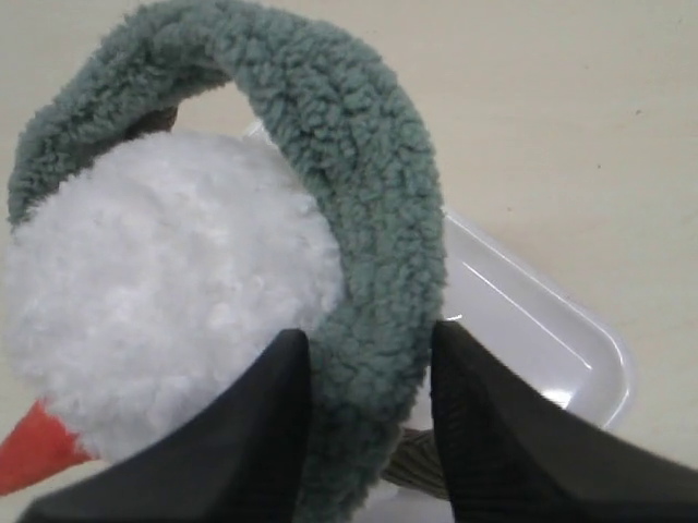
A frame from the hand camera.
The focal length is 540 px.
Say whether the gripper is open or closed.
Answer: The gripper is partly open, with its fingers apart around the fuzzy grey-green material.
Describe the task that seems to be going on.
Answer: The gripper seems to be picking up a fuzzy green, white and red soft item from a white container or placing it there.
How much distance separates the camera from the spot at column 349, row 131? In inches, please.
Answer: 4.5in
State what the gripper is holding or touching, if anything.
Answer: It appears to be holding a fuzzy grey-green band that is part of a soft item, between its two dark fingers.
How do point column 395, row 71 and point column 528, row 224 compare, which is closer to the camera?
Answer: point column 528, row 224
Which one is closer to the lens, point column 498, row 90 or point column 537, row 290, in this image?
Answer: point column 537, row 290
